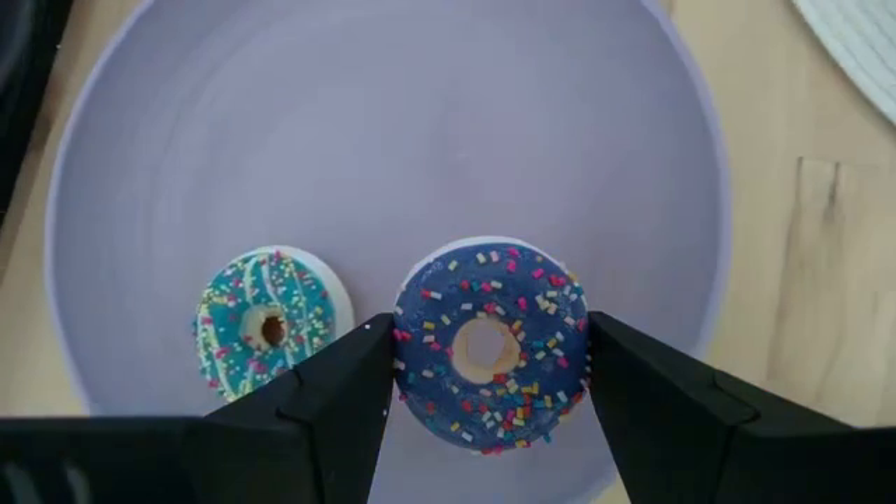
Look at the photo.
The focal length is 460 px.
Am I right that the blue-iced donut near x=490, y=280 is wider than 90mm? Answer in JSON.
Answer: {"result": false}
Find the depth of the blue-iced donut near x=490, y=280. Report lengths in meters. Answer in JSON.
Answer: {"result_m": 0.090}
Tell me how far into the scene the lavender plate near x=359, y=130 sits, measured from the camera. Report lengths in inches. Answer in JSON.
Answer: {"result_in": 5.5}
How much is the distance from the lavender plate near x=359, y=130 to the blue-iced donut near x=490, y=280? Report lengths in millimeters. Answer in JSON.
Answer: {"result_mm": 75}
